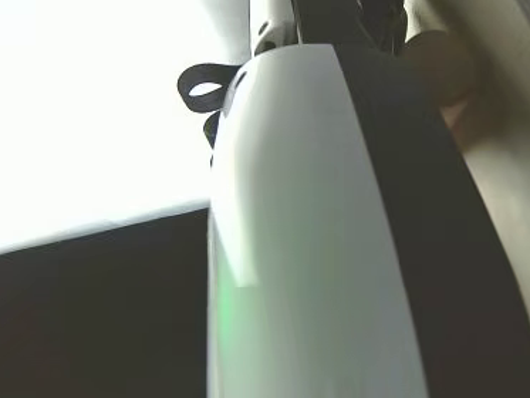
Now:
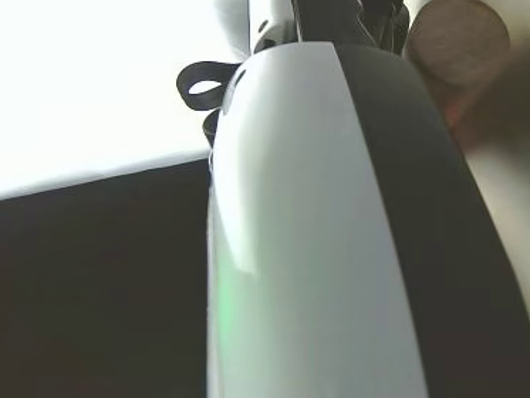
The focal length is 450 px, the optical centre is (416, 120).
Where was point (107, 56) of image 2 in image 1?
[125, 115]
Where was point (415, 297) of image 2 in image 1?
on the gripper
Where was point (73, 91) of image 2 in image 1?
[92, 148]
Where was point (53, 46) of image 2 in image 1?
[75, 108]
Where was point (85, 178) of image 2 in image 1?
[102, 226]
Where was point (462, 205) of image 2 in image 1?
on the gripper
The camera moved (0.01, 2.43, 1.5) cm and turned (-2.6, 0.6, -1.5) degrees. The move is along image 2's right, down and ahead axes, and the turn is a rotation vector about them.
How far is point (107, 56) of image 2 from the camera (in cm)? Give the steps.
Match in image 1: (125, 115)
Lens distortion: too large to triangulate
Depth ≈ 35.4 cm
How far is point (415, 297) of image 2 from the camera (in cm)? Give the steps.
Match in image 1: it moves with the camera, so can't triangulate
Depth ≈ 5.2 cm
